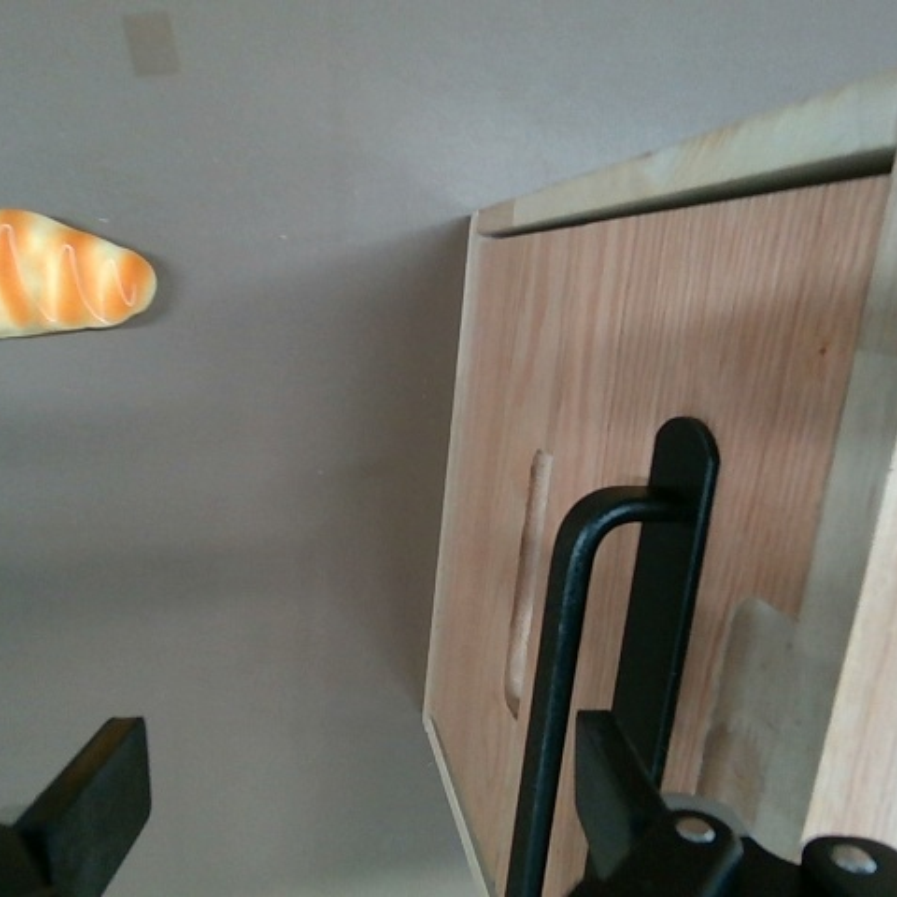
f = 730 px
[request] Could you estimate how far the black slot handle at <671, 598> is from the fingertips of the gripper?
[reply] Roughly 9.1 centimeters.
